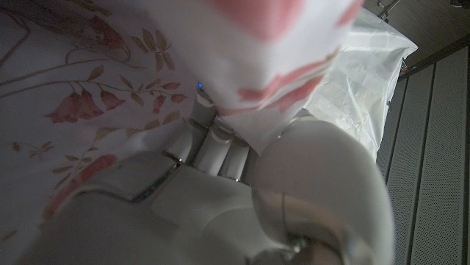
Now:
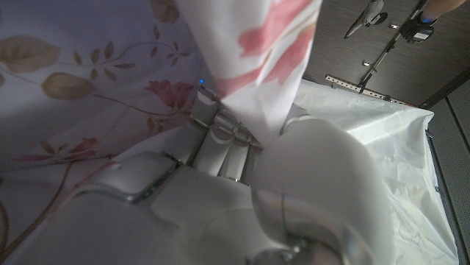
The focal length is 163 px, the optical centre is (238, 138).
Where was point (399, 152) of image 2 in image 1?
[373, 66]
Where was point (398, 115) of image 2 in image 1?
[387, 37]
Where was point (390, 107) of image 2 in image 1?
[383, 25]
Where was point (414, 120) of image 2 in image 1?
[398, 48]
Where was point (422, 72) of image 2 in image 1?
[428, 29]
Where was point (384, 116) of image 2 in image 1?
[374, 31]
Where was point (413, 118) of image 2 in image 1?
[399, 46]
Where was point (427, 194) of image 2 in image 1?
[379, 101]
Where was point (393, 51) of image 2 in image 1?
out of view
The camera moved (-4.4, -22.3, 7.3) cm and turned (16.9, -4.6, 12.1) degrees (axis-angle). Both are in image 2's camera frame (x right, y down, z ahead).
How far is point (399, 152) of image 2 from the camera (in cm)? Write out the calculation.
Same point in image 1: (373, 66)
Lens distortion: small, but non-square pixels can throw off triangulation
Depth by eye ≈ 57.4 cm
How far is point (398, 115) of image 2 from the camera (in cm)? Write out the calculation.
Same point in image 1: (387, 37)
Lens distortion: small, but non-square pixels can throw off triangulation
Depth by eye ≈ 64.8 cm
